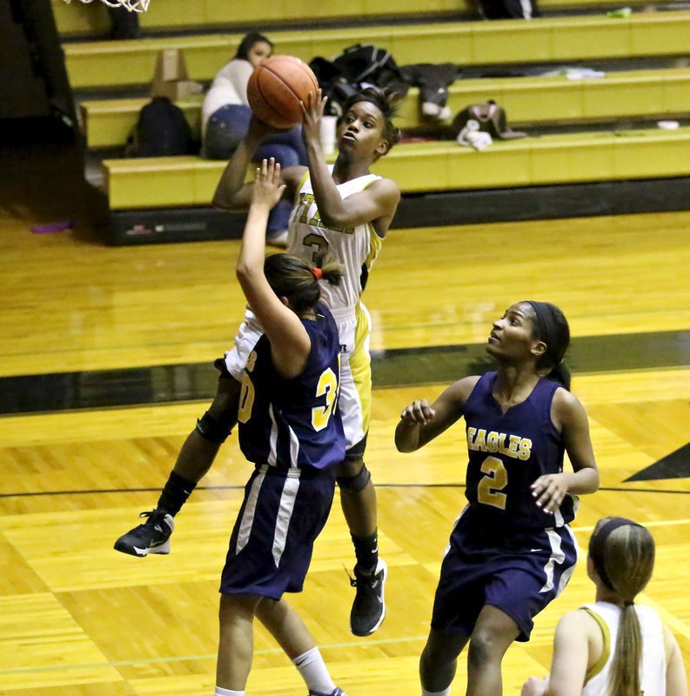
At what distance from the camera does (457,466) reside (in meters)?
11.7

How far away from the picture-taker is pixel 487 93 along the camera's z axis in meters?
21.7

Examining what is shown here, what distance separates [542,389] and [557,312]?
200 millimetres

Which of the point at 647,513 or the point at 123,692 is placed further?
the point at 647,513

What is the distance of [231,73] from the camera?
20.3m

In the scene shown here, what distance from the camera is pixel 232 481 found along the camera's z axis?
11550 millimetres

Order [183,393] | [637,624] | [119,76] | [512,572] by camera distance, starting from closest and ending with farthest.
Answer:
[637,624]
[512,572]
[183,393]
[119,76]

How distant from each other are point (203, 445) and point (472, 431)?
170cm

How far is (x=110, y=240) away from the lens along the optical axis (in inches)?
796

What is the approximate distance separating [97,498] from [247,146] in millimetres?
3325

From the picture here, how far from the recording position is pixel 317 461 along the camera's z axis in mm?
7245

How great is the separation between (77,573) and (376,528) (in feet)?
4.60

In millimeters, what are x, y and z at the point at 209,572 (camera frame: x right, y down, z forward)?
(-490, 812, 9856)

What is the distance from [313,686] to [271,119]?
1781 millimetres

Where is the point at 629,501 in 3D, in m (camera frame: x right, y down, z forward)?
(1.13, 0.61, 10.89)

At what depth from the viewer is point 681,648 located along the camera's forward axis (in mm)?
8581

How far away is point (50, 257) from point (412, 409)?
41.8ft

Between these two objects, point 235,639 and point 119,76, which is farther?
point 119,76

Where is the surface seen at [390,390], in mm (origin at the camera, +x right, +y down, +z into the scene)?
(228, 212, 13742)

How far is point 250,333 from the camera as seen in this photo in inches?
327

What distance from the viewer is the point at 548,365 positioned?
7027mm

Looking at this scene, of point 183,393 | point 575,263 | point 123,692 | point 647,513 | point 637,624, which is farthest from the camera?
point 575,263
